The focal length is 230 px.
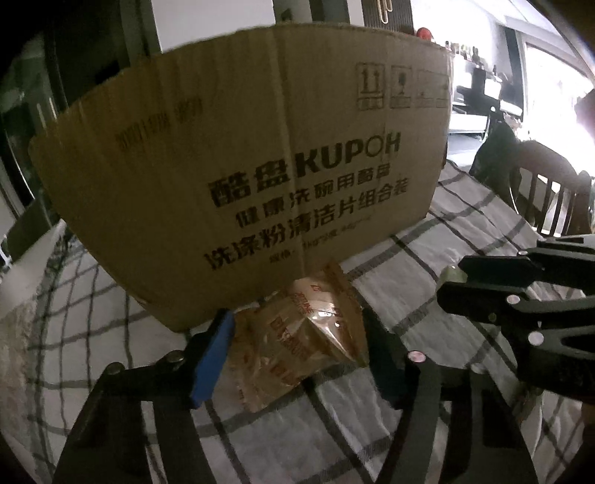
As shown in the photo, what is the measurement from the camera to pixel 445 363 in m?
0.103

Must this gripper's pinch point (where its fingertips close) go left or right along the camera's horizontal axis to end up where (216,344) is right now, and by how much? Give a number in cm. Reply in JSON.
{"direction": "left", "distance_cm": 3.2}

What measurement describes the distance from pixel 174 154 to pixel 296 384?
0.115m

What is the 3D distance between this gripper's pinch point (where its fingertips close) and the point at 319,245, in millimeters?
43

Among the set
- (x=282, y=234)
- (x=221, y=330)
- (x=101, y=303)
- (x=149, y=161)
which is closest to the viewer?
(x=149, y=161)

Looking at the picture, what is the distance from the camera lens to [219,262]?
11.1 centimetres

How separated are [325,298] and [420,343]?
6.8 cm

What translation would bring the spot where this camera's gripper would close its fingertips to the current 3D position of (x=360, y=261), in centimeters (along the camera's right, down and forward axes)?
(4.8, -2.9, 3.2)

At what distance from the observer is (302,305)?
0.105 meters

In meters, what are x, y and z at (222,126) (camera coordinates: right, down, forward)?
(-0.025, -0.044, 0.068)

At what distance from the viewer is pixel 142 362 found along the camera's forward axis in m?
0.125

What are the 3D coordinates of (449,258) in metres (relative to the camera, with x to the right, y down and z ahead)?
(0.123, 0.004, 0.152)

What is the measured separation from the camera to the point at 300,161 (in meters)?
0.092

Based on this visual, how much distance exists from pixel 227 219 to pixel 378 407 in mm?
122

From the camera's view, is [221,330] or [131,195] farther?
[221,330]

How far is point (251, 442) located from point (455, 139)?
10.657 ft

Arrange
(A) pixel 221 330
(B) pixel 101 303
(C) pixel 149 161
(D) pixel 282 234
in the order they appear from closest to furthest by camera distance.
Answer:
1. (C) pixel 149 161
2. (A) pixel 221 330
3. (D) pixel 282 234
4. (B) pixel 101 303

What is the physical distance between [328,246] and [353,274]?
0.100ft

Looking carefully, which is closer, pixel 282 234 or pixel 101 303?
pixel 282 234

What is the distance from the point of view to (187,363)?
68mm

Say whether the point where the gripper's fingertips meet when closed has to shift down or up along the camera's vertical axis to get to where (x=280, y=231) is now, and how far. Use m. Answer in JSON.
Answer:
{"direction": "up", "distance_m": 0.046}

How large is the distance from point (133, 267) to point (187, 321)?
2.31 inches

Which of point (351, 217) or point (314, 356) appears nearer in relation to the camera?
point (314, 356)

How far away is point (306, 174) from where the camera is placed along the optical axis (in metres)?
0.098

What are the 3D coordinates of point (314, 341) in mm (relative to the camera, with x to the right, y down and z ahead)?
(9, 39, 97)

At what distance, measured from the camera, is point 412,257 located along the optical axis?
159 mm

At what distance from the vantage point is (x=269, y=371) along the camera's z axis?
0.100 meters
